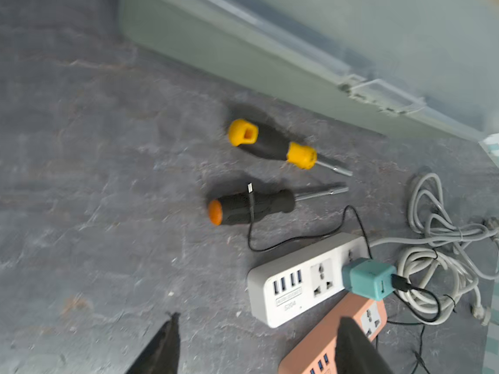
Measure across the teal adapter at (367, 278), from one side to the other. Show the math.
Physical size ~ 4.1 cm
Edges: (363, 296), (373, 259)
Size in pixels = sqrt((373 - 363)**2 + (296 - 259)**2) = 38 px
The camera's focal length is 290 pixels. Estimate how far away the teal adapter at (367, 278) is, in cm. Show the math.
Distance = focal length * physical size / size in pixels = 290 * 4.1 / 38 = 31.3 cm
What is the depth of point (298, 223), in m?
0.345
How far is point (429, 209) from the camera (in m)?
0.507
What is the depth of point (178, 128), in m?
0.267
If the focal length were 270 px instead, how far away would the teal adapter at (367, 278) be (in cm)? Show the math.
Distance = focal length * physical size / size in pixels = 270 * 4.1 / 38 = 29.1 cm
